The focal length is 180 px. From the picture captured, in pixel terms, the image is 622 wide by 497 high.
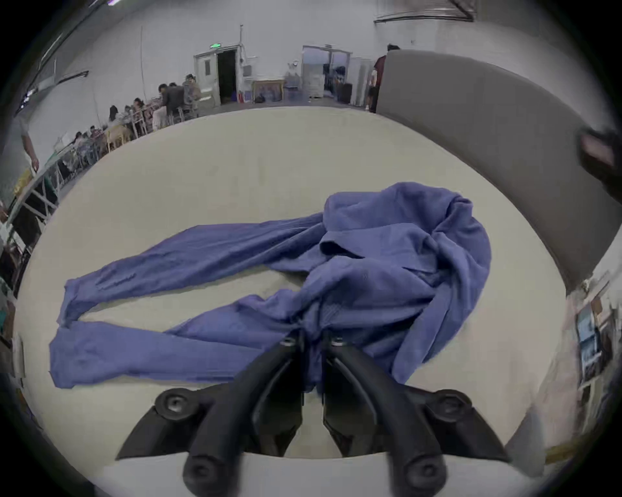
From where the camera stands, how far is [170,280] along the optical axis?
162 millimetres

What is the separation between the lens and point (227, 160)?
1.139ft

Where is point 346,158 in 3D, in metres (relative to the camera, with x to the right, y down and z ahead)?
(0.078, -0.202, 0.375)

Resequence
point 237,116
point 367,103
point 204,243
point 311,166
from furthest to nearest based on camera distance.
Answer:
point 367,103
point 237,116
point 311,166
point 204,243

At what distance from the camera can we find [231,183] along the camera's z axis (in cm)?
28.4

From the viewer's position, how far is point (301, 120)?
2.014 feet

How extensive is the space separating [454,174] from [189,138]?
0.896m

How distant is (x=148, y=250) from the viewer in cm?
18.1

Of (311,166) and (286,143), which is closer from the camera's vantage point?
(311,166)

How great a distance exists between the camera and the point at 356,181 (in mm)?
309

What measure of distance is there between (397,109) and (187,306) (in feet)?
4.291

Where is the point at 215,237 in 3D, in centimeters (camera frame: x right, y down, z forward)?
(-11.4, -1.3, 20.2)

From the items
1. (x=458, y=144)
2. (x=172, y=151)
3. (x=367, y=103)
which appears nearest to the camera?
(x=172, y=151)

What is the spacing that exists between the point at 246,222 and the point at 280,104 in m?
5.743

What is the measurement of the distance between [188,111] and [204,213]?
211.67 inches

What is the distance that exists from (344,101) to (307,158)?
6703mm

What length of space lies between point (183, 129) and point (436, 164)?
3.460 ft

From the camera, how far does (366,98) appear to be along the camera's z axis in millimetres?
4593

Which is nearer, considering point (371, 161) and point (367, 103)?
point (371, 161)

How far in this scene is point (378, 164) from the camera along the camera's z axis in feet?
1.222

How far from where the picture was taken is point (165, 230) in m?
0.208

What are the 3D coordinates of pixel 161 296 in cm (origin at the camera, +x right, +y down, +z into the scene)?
(-16.3, 5.1, 15.4)
